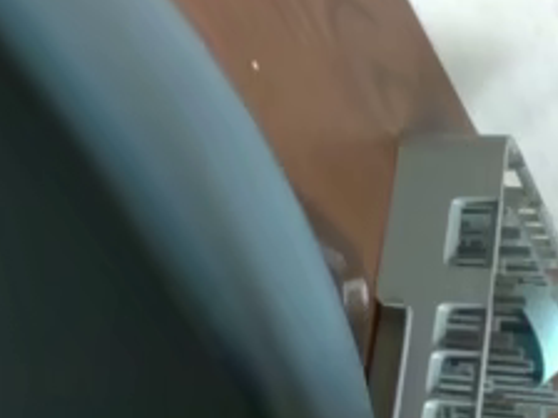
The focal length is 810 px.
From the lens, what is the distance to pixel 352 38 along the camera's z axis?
0.654m

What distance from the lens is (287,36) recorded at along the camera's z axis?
1.831 feet

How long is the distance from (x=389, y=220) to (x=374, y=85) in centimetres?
11.9

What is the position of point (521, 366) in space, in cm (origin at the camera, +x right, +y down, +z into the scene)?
(26.1, 16.9, 84.9)

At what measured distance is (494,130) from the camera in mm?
963

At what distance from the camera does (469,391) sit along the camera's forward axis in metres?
0.624

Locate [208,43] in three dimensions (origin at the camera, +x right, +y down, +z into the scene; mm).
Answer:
(-40, -97, 477)

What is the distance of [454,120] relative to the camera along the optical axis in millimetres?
887

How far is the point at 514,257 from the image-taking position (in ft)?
2.725

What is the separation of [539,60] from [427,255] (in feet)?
0.889

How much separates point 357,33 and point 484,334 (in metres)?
0.265

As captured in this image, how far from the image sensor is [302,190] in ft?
1.906

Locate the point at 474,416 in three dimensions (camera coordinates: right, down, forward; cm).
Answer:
(15.1, 16.0, 61.5)

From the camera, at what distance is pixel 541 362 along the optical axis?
0.837 metres

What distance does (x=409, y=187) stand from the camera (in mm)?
719
